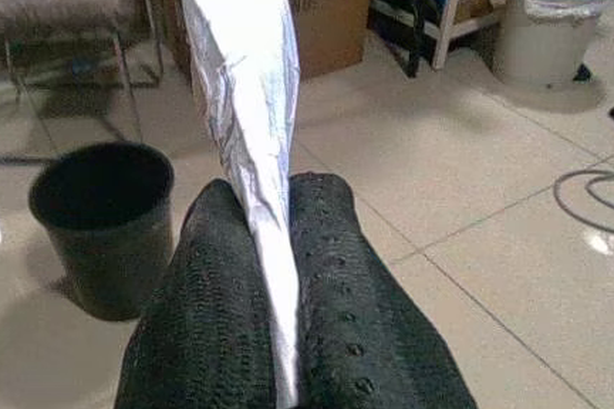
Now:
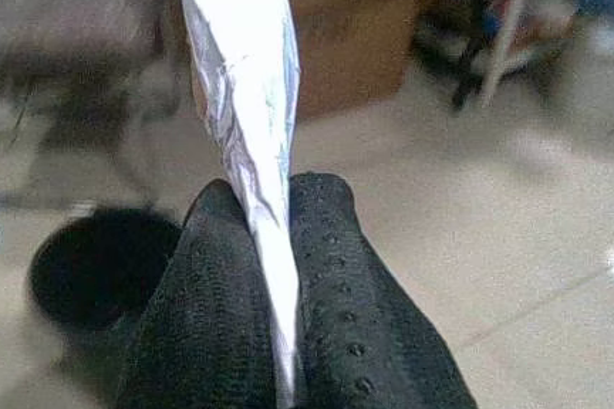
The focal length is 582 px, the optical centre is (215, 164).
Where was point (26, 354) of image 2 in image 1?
[29, 278]
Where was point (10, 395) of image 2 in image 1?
[16, 310]
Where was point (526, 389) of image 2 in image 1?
[457, 293]
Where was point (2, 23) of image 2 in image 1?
out of view
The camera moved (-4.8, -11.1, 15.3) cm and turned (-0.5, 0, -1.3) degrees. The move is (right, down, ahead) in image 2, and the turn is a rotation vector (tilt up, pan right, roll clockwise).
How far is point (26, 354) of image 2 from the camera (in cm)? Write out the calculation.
Same point in image 1: (29, 278)
Lens distortion: small
Without the rotation = (29, 278) rotated by (0.5, 0, 1.3) degrees = (27, 268)
Disparity in y = 268 - 354 = -86 px
Pixels from centre = 268 - 164 = 104 px
Depth = (focal length * move down - pixels from centre * move ahead) / disparity = (582 * (-11.1) - 104 * 15.3) / (-86) = (-6460.2 - 1591.2) / (-86) = -8051.4 / (-86) = 93.6 cm
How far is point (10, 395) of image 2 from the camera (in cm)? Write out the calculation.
Same point in image 1: (16, 310)
Lens distortion: small
Without the rotation = (16, 310) rotated by (0.5, 0, 1.3) degrees = (13, 300)
Disparity in y = 300 - 395 = -95 px
Pixels from centre = 300 - 164 = 136 px
Depth = (focal length * move down - pixels from centre * move ahead) / disparity = (582 * (-11.1) - 136 * 15.3) / (-95) = (-6460.2 - 2080.8) / (-95) = -8541 / (-95) = 89.9 cm
